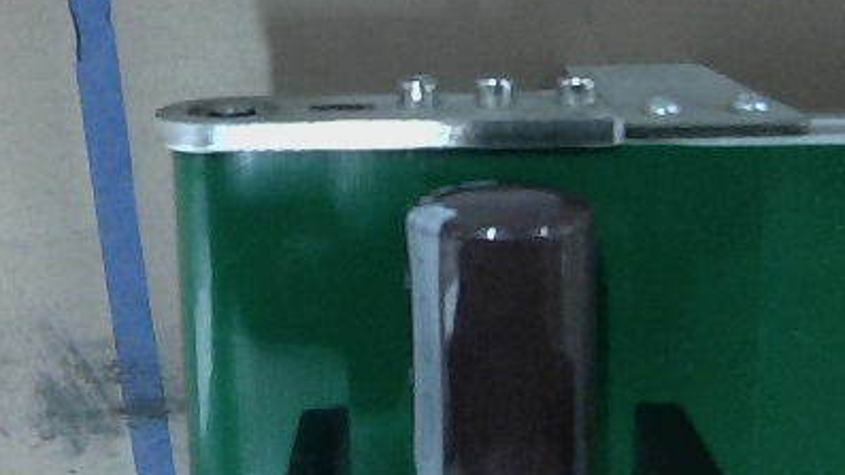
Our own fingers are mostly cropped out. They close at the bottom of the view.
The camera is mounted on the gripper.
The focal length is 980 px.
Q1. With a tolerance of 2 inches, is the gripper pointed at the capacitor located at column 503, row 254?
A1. yes

